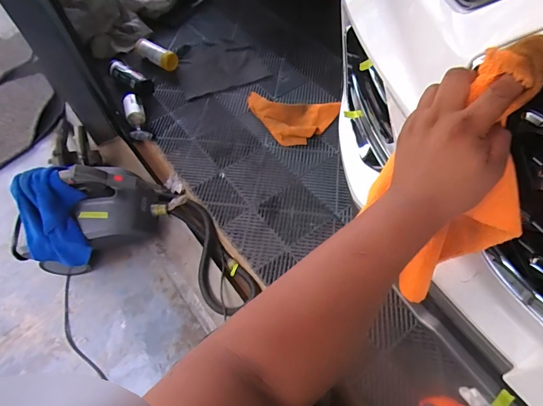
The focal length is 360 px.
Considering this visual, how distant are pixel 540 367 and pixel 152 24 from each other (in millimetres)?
2084

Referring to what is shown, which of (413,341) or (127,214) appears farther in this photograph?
(127,214)

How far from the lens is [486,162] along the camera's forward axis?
0.316 meters

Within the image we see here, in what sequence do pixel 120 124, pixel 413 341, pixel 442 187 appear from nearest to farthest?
pixel 442 187 → pixel 413 341 → pixel 120 124

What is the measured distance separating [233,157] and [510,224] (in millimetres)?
1096

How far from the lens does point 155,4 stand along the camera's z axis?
1.931m

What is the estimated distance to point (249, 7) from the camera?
2.027 m

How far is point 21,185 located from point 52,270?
0.325 meters

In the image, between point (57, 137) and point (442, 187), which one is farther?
point (57, 137)

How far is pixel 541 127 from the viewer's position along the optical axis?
32.8cm

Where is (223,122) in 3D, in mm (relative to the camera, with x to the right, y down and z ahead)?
(-198, -330, 1477)

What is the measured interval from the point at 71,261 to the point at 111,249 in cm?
12.5

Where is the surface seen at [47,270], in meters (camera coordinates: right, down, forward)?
(-0.717, 0.217, 1.152)

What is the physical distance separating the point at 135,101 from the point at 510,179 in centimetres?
143.0

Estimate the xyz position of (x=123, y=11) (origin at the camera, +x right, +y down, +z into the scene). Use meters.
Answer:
(-0.784, -1.015, 1.910)

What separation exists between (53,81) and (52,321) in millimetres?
1011

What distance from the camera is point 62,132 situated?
4.601 feet

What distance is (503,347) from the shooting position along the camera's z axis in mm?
533

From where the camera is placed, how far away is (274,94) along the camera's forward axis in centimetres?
158.0

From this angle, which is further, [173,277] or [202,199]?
[202,199]

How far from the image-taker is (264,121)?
56.04 inches

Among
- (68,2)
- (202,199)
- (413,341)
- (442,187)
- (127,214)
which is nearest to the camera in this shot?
(442,187)

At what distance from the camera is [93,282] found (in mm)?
1160
